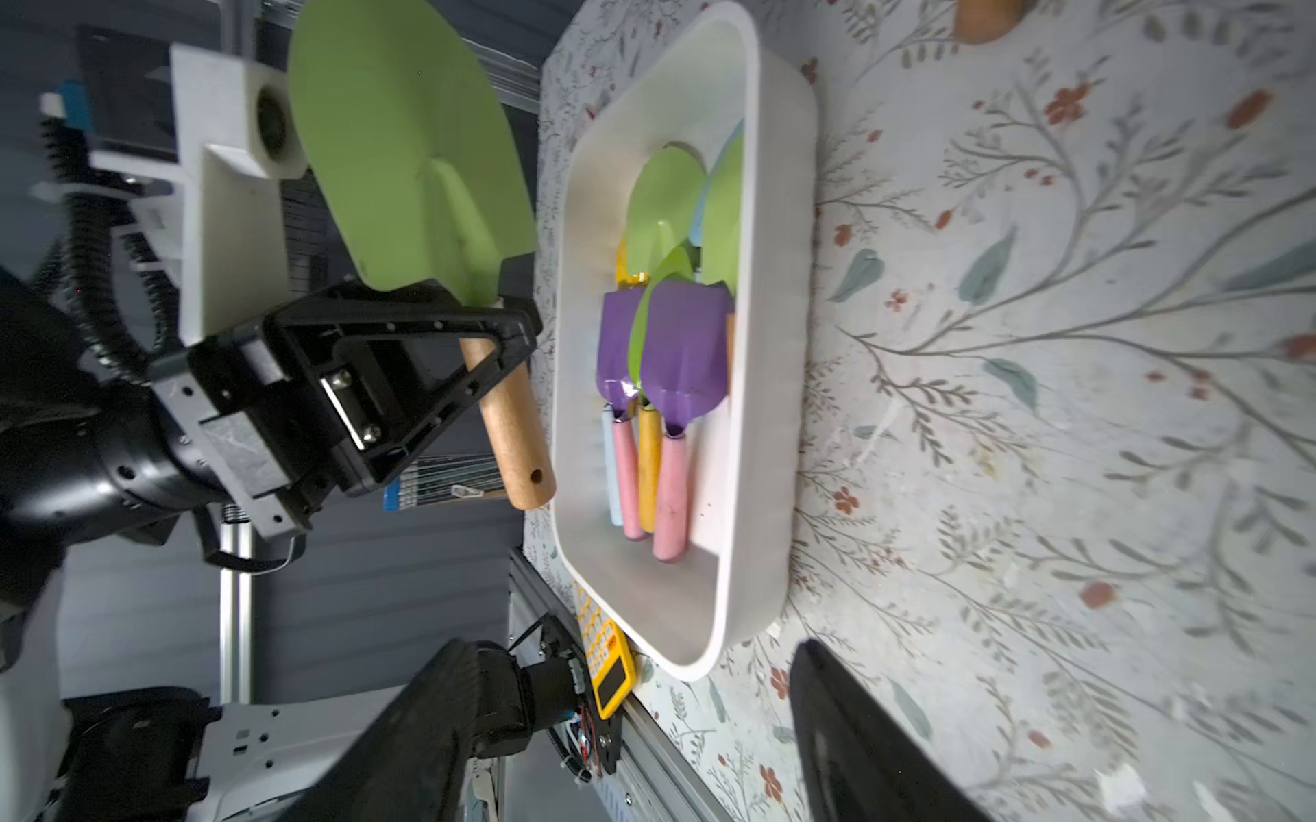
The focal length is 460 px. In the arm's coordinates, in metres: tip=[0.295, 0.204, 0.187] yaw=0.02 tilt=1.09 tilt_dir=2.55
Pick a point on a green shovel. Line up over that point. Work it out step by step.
Green shovel: pixel (414, 142)
Where the gripper would land: (1006, 557)
Gap right in the picture ≈ -0.087 m
Gap up in the picture ≈ 0.139 m
Picture right, in the arm's axes = (cos(yaw), sin(yaw)) = (cos(0.02), sin(0.02)) = (1.000, 0.020)
Picture up, in the arm's axes = (-sin(yaw), cos(yaw)) = (-0.020, 1.000)
Move = gap right · picture right + gap up · picture up = -0.087 · (1.000, 0.020) + 0.139 · (-0.020, 1.000) = (-0.090, 0.137) m
Goal = tip + move = (0.295, 0.204) + (-0.090, 0.137) = (0.205, 0.341) m
Distance to move = √((-0.090)² + 0.137²) = 0.164 m
Already lined up (within 0.02 m)? 0.164 ≥ 0.02, so no
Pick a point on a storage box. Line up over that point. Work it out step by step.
Storage box: pixel (776, 283)
Where the gripper would land: (1006, 557)
Gap right in the picture ≈ -0.077 m
Gap up in the picture ≈ 0.120 m
Picture right, in the arm's axes = (cos(yaw), sin(yaw)) = (cos(0.02), sin(0.02)) = (1.000, 0.020)
Picture up, in the arm's axes = (-sin(yaw), cos(yaw)) = (-0.020, 1.000)
Move = gap right · picture right + gap up · picture up = -0.077 · (1.000, 0.020) + 0.120 · (-0.020, 1.000) = (-0.079, 0.118) m
Goal = tip + move = (0.295, 0.204) + (-0.079, 0.118) = (0.216, 0.322) m
Distance to move = √((-0.079)² + 0.118²) = 0.142 m
Already lined up (within 0.02 m)? 0.142 ≥ 0.02, so no
